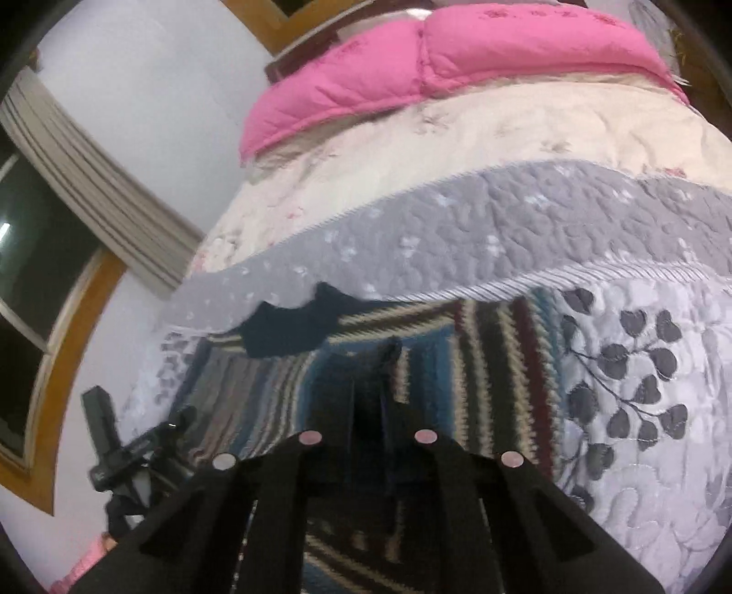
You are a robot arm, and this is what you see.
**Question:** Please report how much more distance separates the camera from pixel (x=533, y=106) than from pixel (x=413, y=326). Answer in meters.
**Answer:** 0.094

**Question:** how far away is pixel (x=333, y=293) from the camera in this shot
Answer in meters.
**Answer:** 0.277

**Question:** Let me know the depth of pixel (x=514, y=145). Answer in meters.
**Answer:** 0.277

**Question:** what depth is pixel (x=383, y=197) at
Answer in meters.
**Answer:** 0.334

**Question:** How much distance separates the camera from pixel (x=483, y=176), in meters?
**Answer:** 0.245

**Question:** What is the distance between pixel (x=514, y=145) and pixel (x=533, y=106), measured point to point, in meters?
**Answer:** 0.153

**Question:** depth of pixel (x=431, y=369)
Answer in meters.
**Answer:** 0.176

